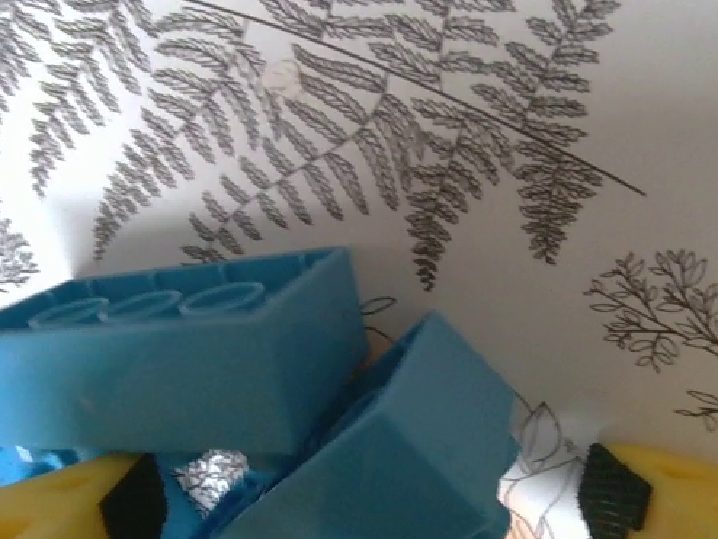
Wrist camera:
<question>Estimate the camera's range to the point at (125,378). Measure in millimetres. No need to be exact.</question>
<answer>80 millimetres</answer>
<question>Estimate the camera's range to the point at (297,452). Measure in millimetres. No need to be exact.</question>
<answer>76 millimetres</answer>
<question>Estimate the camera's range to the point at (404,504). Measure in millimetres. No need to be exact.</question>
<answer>68 millimetres</answer>
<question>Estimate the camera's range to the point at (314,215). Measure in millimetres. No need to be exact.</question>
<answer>96 millimetres</answer>
